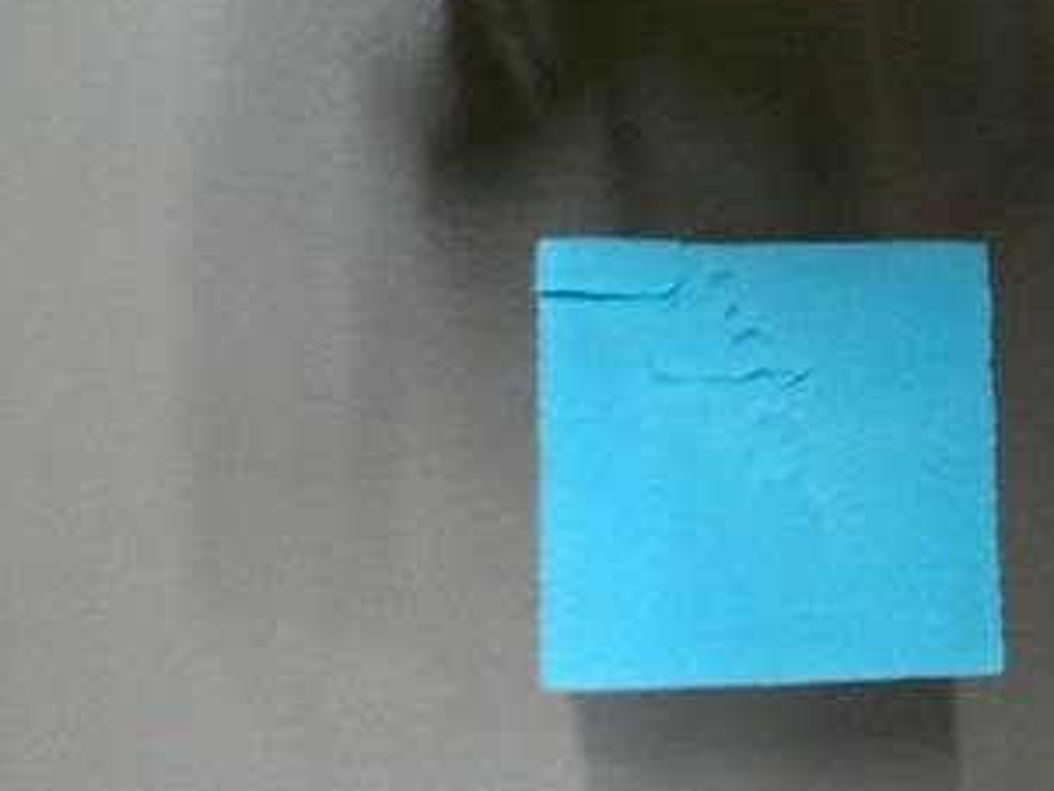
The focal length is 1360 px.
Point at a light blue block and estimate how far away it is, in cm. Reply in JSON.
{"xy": [768, 460], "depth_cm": 18.1}
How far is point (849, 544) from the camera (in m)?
0.181
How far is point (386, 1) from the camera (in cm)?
24.4
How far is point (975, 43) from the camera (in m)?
0.249
